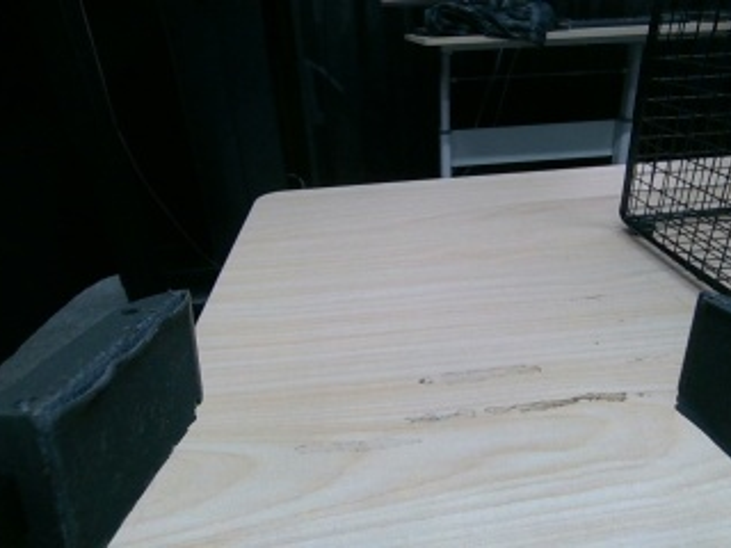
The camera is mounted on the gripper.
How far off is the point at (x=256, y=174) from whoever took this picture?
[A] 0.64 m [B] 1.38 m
B
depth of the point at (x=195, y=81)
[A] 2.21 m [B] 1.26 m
B
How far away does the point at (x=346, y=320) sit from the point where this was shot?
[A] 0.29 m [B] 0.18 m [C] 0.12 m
A
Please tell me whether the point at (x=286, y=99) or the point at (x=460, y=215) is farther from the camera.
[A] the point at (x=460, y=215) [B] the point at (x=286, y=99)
B
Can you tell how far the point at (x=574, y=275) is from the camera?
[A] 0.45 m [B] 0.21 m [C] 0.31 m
C
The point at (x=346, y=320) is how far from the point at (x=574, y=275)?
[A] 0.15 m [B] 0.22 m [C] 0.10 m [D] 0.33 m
A
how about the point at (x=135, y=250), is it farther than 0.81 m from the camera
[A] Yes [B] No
A
